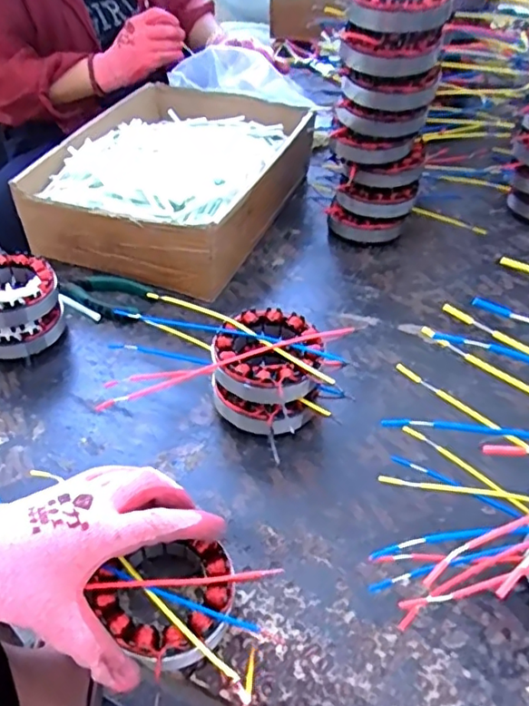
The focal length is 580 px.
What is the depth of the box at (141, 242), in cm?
68.6
